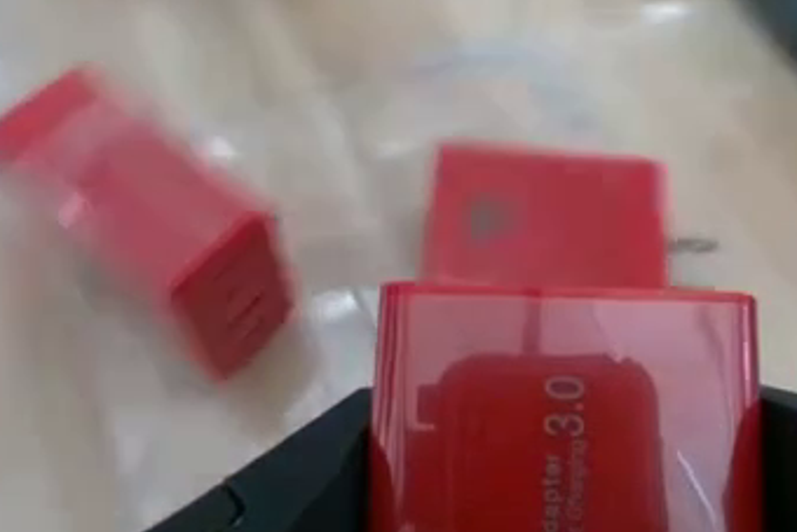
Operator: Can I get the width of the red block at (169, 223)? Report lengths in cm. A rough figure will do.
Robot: approximately 3 cm
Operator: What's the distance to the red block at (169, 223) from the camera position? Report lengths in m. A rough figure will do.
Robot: approximately 0.15 m
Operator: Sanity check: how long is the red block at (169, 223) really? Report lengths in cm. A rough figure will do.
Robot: approximately 7 cm
